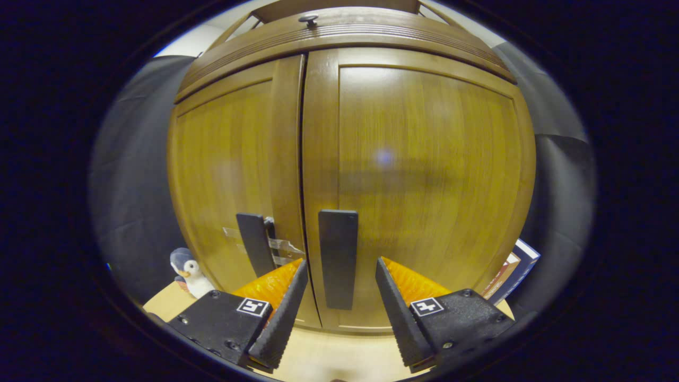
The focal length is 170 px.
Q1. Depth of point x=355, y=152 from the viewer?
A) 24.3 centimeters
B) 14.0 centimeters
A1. B)

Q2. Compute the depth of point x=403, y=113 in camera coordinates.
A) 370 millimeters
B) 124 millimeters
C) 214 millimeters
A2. B)

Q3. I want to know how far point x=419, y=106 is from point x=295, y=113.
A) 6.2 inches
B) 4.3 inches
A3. B)

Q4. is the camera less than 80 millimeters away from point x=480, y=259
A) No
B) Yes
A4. A)

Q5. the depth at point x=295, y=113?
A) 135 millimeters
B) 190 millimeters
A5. A)

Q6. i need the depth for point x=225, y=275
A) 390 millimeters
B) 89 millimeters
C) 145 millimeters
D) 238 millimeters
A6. D)

